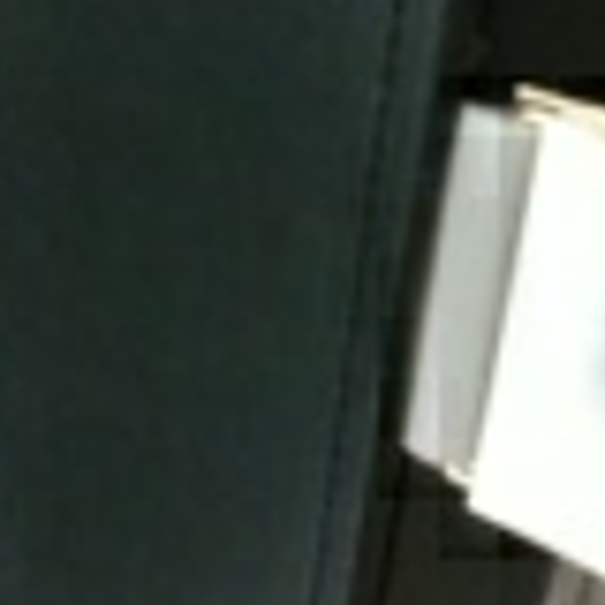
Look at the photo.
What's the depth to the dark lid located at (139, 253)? The distance between the lens and the dark lid located at (139, 253) is 156 mm.
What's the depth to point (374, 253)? The distance between the lens and point (374, 253) is 122 mm.
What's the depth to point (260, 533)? The distance between the lens and point (260, 533) is 151 mm.
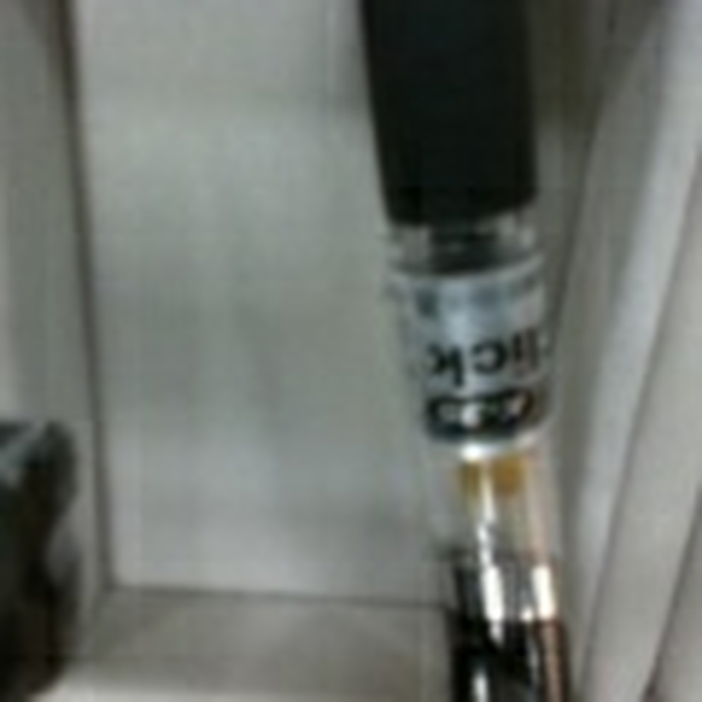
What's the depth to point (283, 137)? The distance between the lens and point (283, 137) is 89 mm.
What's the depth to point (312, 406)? The distance between the lens and point (312, 406) is 102 mm.
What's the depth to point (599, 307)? The distance between the lens and point (599, 307) is 83 mm.
